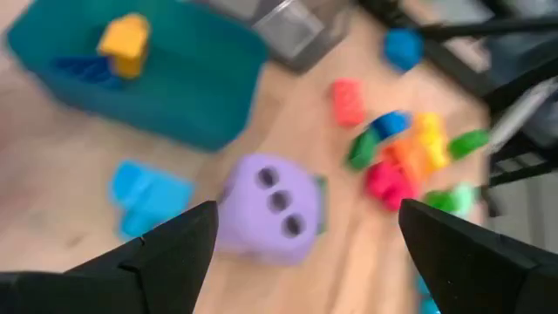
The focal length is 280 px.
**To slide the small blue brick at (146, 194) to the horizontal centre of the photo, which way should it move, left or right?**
Right

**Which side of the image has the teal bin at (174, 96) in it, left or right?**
Left

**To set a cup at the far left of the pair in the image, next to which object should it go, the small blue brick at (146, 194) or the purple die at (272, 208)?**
The small blue brick

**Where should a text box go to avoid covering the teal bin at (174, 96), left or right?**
Right

